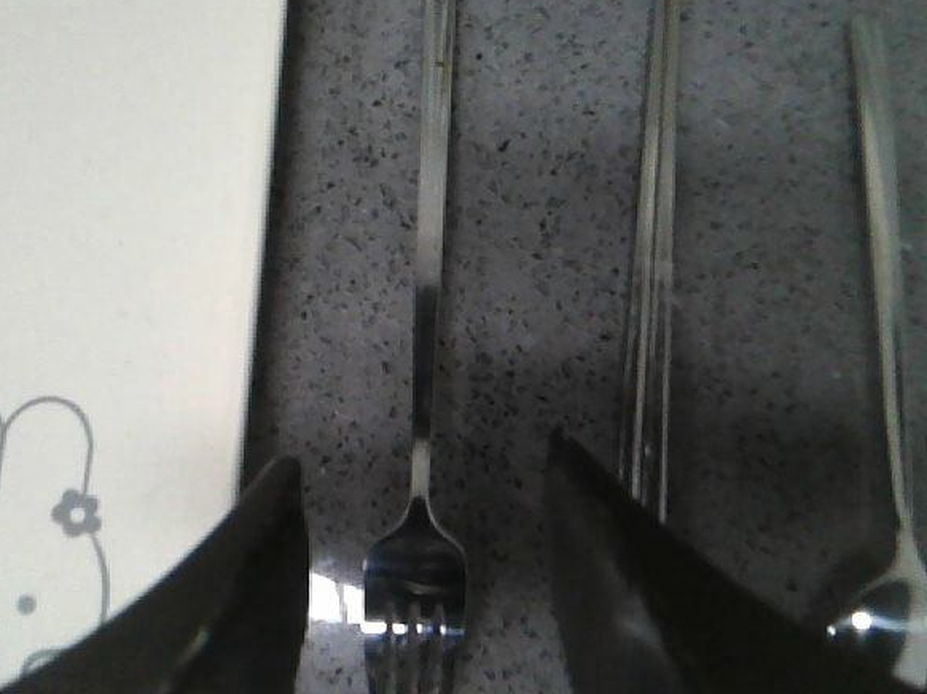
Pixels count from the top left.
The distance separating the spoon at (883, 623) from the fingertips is 5 inches.
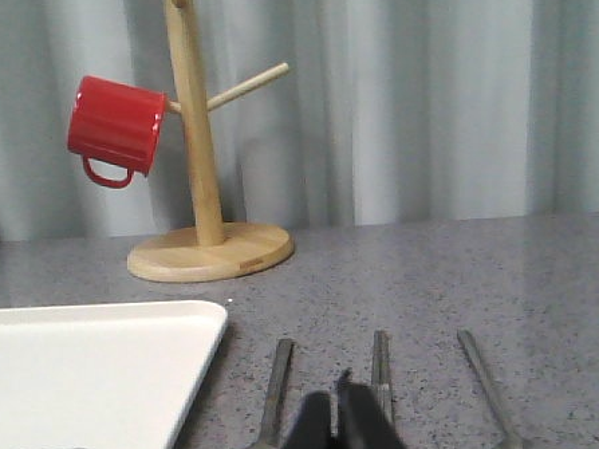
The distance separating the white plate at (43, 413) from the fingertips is 11 inches.
